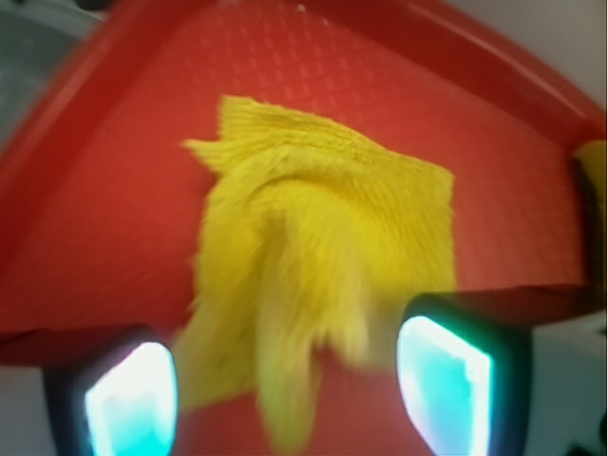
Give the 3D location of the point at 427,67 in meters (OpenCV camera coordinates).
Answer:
(0.054, -0.064, 0.119)

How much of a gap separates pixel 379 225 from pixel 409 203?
1.2 centimetres

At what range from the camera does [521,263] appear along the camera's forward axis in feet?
0.348

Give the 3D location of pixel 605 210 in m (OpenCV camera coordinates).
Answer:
(0.115, -0.008, 0.101)

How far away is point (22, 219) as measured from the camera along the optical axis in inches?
3.97

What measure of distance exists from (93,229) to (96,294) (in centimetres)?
2.2

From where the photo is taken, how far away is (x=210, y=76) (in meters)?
0.115

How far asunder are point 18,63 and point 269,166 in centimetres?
13.0

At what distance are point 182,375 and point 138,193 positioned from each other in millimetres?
62

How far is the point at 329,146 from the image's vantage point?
0.299ft

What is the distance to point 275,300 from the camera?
8.1cm

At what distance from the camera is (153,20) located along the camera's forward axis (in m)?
0.110

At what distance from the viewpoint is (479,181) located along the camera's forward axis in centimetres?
11.1

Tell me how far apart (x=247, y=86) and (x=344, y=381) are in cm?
10.8

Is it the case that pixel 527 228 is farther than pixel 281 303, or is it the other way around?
pixel 527 228

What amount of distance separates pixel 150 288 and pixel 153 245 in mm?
14

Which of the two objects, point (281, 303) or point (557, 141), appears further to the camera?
point (557, 141)

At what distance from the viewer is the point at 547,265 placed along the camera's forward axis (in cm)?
10.6

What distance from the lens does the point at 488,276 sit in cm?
10.5

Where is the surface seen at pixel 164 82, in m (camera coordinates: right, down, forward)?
(-0.046, -0.056, 0.115)

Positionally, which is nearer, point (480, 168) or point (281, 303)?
point (281, 303)
